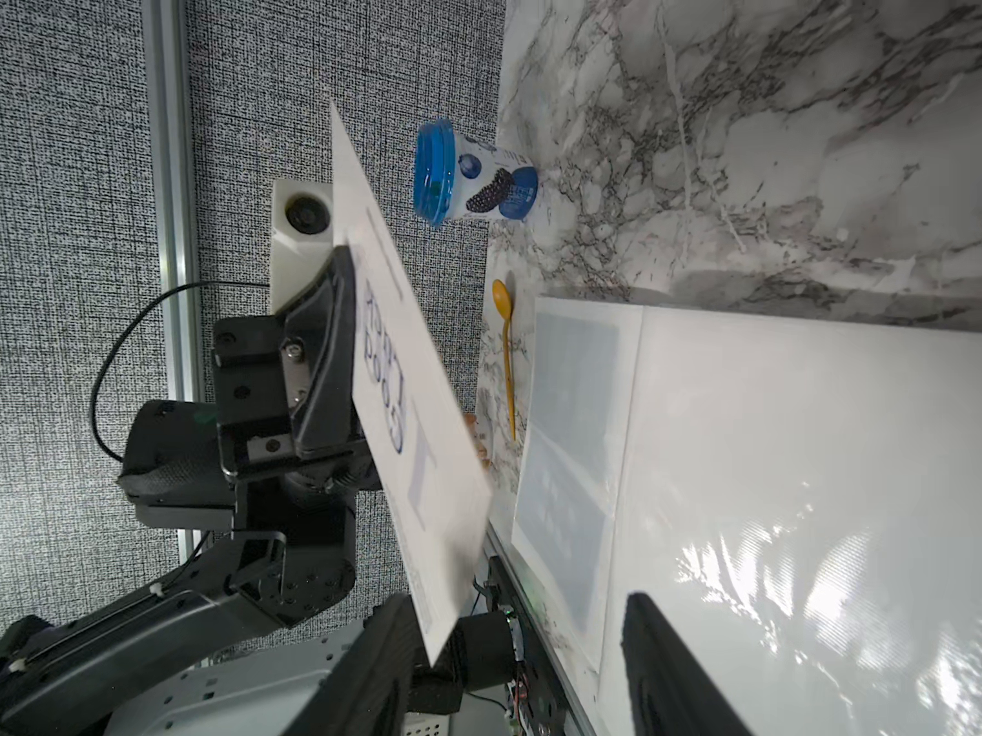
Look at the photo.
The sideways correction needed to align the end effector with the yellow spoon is two centimetres to the left.
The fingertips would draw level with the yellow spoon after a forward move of forty-four centimetres.
